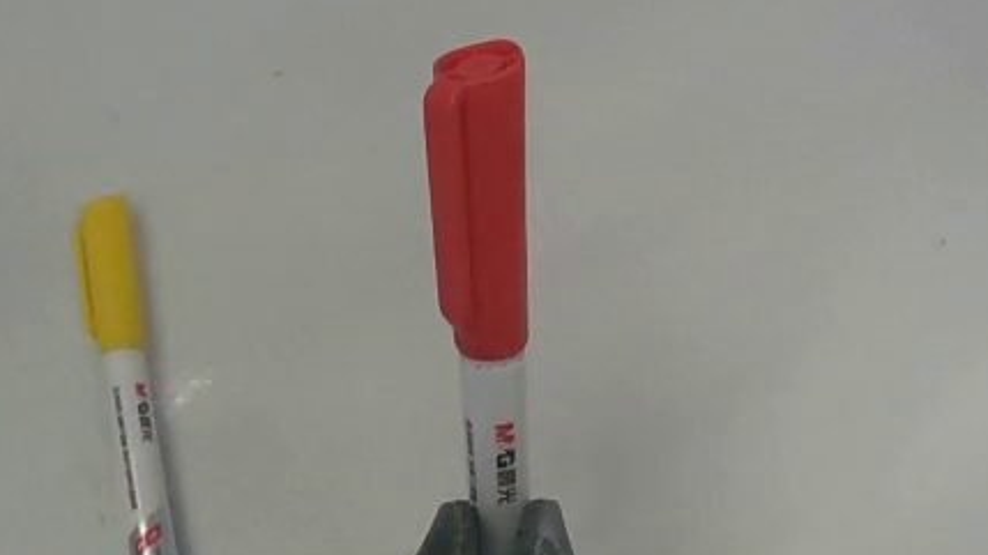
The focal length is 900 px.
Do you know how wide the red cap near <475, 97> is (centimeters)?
About 1.2 centimeters across.
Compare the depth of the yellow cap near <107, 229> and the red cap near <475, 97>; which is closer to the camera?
The red cap is nearer the lens.
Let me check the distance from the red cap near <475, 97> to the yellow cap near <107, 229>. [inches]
About 6.4 inches, straight-line.
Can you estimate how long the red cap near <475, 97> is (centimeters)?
Approximately 4.2 centimeters.
